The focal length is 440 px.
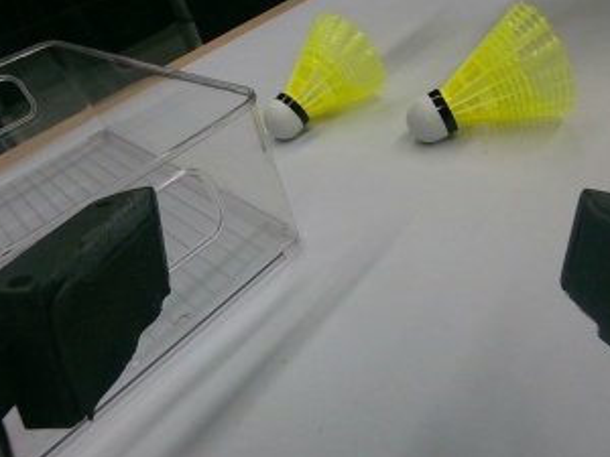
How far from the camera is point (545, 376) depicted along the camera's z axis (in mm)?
141

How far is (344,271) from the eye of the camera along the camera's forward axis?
0.652ft

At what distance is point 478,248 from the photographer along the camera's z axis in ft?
0.62

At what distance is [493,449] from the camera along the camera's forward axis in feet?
0.42

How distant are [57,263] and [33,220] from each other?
0.887ft

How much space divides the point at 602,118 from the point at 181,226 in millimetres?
241

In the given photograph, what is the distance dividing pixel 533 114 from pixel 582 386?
0.492ft

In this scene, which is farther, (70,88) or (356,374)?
(70,88)

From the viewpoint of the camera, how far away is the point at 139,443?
0.16 metres

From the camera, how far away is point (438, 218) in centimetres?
20.9

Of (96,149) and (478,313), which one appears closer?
(478,313)

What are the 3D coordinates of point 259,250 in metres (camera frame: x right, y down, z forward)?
(-0.020, 0.010, 0.202)

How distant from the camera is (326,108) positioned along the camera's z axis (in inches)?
11.49

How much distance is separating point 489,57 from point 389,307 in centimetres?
14.7

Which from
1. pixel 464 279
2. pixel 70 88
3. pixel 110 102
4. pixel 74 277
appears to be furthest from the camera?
pixel 70 88

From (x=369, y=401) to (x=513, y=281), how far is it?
7.5 cm

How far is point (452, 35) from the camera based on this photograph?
368 millimetres

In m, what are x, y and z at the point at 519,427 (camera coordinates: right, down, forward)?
(0.066, 0.062, 0.132)

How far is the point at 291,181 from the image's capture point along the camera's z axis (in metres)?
0.26

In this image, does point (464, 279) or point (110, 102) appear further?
point (110, 102)

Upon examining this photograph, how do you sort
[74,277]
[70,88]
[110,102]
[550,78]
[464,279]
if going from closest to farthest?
[74,277], [464,279], [550,78], [110,102], [70,88]

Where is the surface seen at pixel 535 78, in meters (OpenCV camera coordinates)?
(0.118, -0.077, 0.216)
